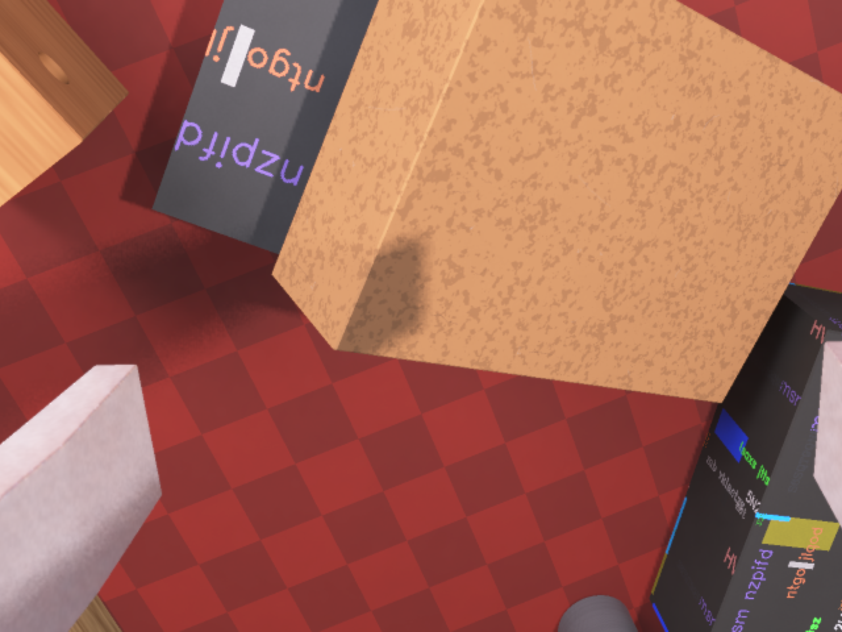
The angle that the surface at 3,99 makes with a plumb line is 90 degrees.
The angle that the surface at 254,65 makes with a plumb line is 90 degrees.
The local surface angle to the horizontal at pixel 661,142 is 24 degrees.
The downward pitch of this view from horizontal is 67 degrees.
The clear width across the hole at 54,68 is 0.011 m.
